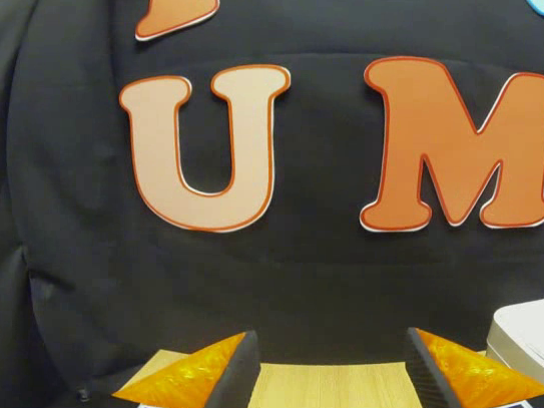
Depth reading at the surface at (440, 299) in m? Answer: 0.499
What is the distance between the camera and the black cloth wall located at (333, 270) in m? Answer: 0.517
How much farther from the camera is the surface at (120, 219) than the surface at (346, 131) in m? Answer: 0.117
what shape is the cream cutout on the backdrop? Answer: It's a capital letter U with rounded serifs.
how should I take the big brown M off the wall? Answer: Peel it gently from the edges so it doesn't bend or tear.
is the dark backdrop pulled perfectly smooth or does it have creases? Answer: It has creases, most visibly down the left side.
